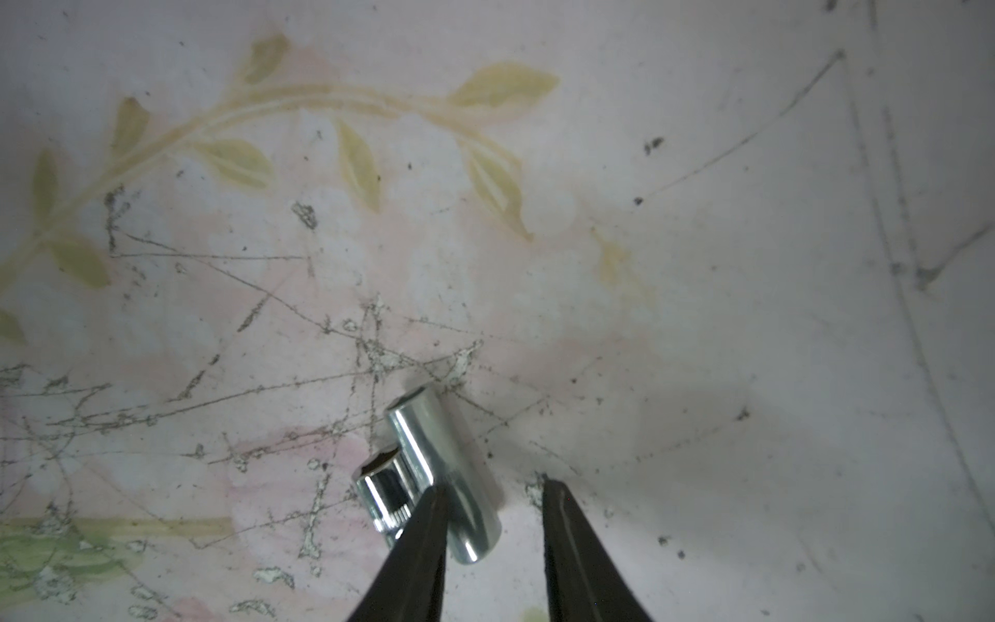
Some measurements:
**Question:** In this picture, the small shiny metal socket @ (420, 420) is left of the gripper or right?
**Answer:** left

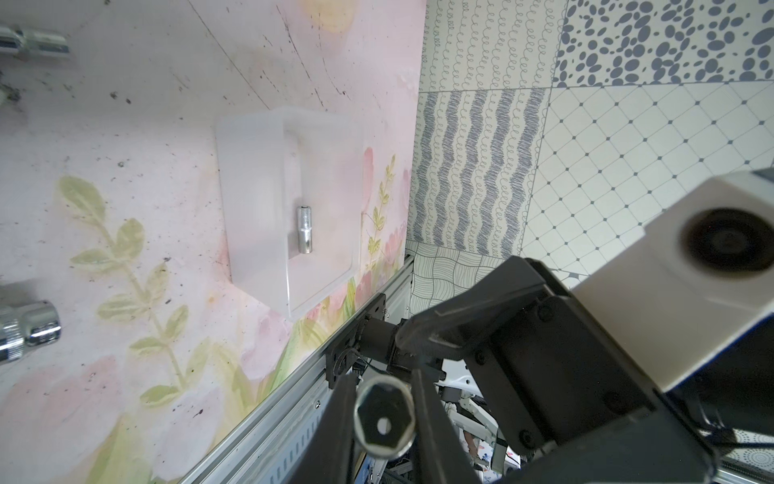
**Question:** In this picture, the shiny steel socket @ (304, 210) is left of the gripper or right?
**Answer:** left

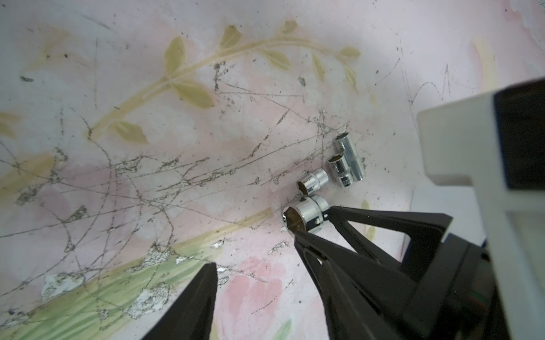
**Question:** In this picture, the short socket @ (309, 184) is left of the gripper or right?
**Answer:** right

